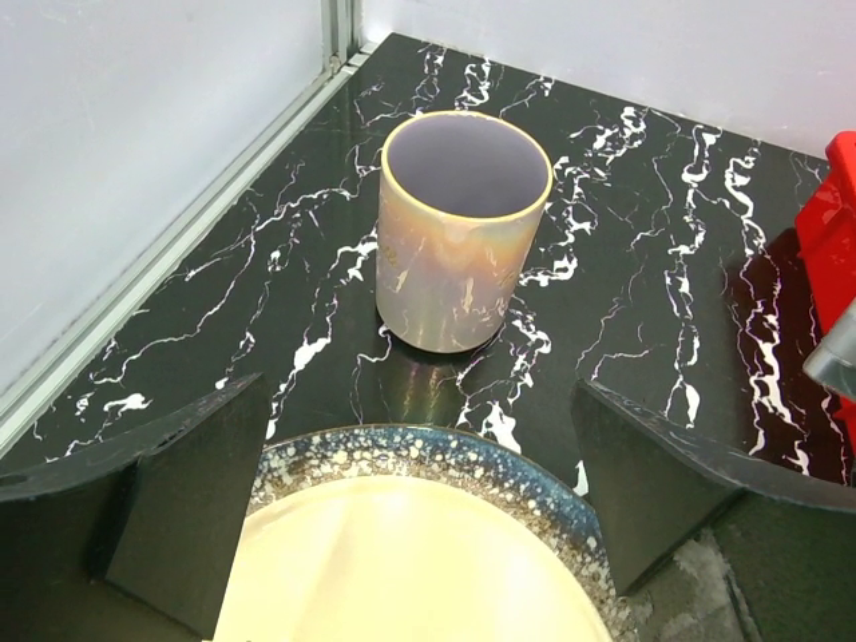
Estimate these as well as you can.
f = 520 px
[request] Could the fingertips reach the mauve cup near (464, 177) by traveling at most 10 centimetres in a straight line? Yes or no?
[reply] No
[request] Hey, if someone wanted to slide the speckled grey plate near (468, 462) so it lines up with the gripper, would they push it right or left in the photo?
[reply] left
